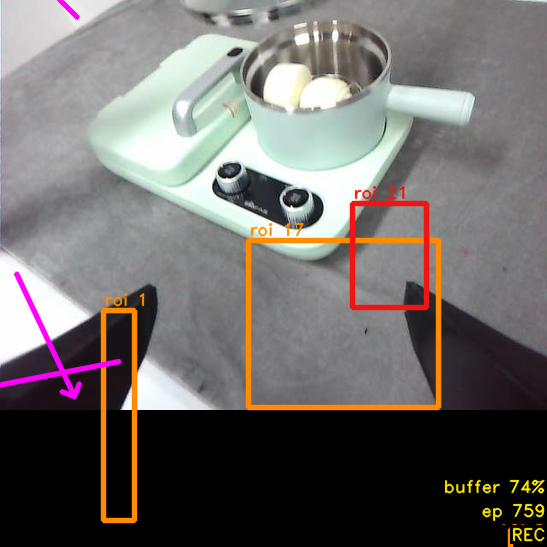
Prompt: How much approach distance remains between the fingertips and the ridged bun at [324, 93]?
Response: 12.3 inches along the approach axis.

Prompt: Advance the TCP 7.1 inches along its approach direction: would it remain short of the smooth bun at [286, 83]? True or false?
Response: true

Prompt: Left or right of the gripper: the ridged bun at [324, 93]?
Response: From what I can see, right.

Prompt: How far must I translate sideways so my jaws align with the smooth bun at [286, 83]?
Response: Roughly 0.3 inches to the right for the smooth bun at [286, 83].

